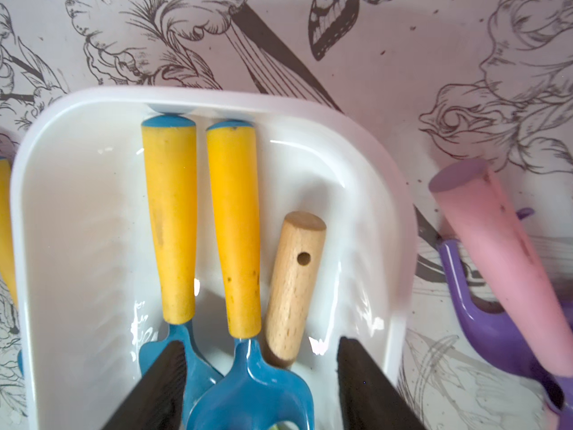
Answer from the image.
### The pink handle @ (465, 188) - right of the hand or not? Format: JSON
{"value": true}

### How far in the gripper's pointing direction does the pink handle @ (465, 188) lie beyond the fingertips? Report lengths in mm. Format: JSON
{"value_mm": 50}

